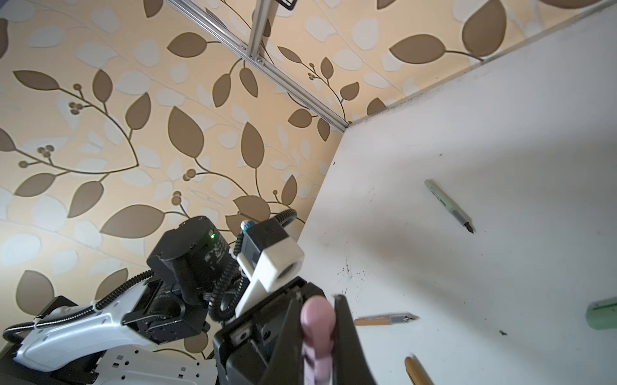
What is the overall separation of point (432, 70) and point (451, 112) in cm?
14.5

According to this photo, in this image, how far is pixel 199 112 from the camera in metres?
0.71

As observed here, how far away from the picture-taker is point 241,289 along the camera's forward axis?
0.20 m

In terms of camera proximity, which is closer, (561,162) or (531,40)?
(561,162)

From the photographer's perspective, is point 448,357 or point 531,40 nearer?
point 448,357

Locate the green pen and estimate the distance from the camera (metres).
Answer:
(447,204), 0.332 metres

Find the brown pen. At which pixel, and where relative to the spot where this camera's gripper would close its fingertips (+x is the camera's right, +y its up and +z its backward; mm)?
(384,319), offset (111, -143, -245)

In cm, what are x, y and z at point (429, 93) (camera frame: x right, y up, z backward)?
(26.7, 20.5, -50.0)

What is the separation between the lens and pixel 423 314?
297 mm

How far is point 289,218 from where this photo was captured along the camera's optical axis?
0.733ft

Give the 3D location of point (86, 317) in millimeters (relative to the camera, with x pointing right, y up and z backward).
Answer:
(-301, -160, -286)

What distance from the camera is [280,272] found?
0.519 feet

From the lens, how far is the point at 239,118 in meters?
0.76

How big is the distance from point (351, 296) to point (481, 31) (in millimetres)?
516

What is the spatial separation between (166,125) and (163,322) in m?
0.62

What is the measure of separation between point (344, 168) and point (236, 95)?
44.6 cm

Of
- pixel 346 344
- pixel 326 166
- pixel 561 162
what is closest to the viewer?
pixel 346 344

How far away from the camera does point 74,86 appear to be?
58.7 centimetres

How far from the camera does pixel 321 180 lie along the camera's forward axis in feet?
2.95
